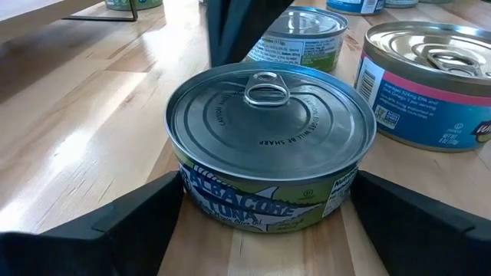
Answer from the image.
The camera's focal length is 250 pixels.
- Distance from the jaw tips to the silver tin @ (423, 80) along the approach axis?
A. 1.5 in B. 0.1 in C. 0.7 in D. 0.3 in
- C.
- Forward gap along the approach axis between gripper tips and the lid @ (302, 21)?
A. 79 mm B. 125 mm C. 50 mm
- B.
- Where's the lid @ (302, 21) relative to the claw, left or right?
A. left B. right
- B.
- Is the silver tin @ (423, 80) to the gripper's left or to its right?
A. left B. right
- B.
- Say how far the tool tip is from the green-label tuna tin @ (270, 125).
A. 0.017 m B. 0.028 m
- B.
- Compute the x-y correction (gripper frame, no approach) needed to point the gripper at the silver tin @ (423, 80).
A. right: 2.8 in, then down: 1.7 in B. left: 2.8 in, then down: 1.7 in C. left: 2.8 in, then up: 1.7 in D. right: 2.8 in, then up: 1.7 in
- D.
